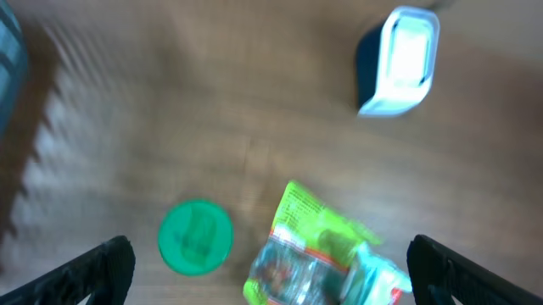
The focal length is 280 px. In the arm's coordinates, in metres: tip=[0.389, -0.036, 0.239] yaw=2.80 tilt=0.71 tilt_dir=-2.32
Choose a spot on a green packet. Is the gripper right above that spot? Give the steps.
Green packet: pixel (311, 233)
Going straight down, the gripper lands at: (211, 221)
Error right in the picture ≈ 0.133 m
Error up in the picture ≈ -0.019 m
Picture right, in the arm's axes = (cos(yaw), sin(yaw)) = (cos(2.80), sin(2.80)) = (-0.942, 0.335)
Picture up, in the arm's axes = (-sin(yaw), cos(yaw)) = (-0.335, -0.942)
Move = error right × picture right + error up × picture up = 0.133 × (-0.942, 0.335) + (-0.019) × (-0.335, -0.942) = (-0.119, 0.062) m
Goal = tip + move = (0.389, -0.036) + (-0.119, 0.062) = (0.270, 0.026) m
Length of the move = √((-0.119)² + 0.062²) = 0.134 m
Lined up (within 0.02 m)? 0.134 ≥ 0.02, so no
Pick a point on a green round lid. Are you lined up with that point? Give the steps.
Green round lid: pixel (197, 230)
Going straight down, the gripper lands at: (211, 221)
Error right in the picture ≈ -0.012 m
Error up in the picture ≈ -0.008 m
Picture right, in the arm's axes = (cos(yaw), sin(yaw)) = (cos(2.80), sin(2.80)) = (-0.942, 0.335)
Picture up, in the arm's axes = (-sin(yaw), cos(yaw)) = (-0.335, -0.942)
Move = error right × picture right + error up × picture up = -0.012 × (-0.942, 0.335) + (-0.008) × (-0.335, -0.942) = (0.014, 0.004) m
Goal = tip + move = (0.389, -0.036) + (0.014, 0.004) = (0.403, -0.032) m
Length of the move = √(0.014² + 0.004²) = 0.015 m
Lined up (within 0.02 m)? 0.015 < 0.02, so yes
